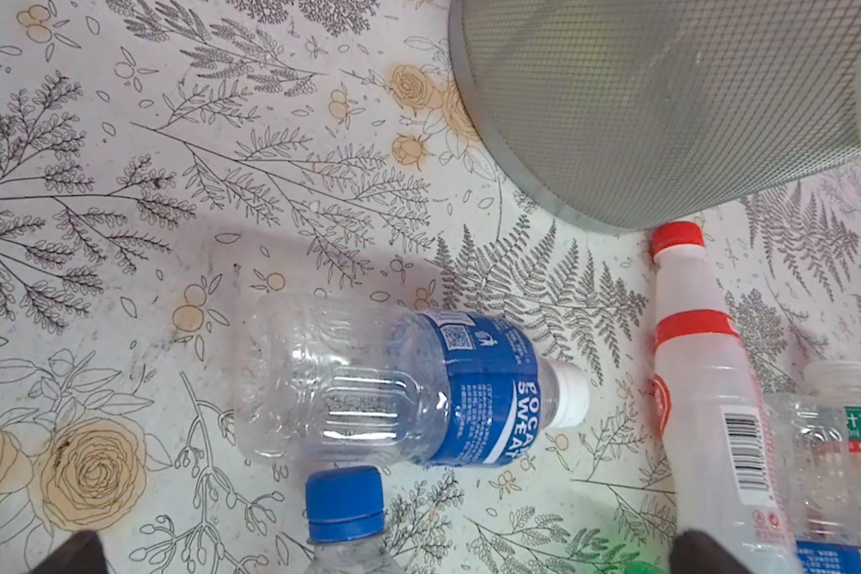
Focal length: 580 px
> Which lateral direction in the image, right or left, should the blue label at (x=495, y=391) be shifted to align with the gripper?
left
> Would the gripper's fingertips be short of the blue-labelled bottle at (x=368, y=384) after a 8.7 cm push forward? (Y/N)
Y
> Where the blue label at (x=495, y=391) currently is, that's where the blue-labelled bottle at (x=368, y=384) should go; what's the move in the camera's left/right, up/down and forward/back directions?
right 5.2 cm, then down 0.5 cm, then forward 1.0 cm
